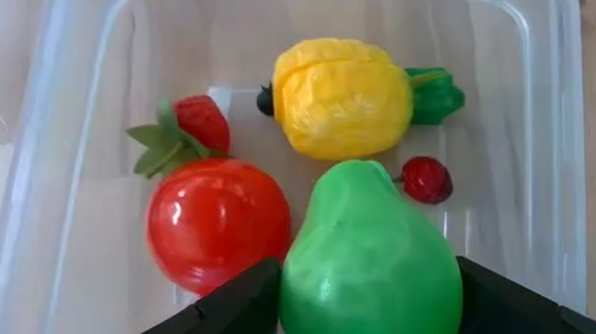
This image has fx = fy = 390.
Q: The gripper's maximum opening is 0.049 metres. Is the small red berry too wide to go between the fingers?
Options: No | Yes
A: No
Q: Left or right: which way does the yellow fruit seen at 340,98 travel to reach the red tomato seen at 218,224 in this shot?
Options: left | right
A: left
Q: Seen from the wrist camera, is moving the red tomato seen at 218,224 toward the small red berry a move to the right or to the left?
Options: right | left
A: right
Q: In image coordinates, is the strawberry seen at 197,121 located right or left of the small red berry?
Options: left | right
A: left
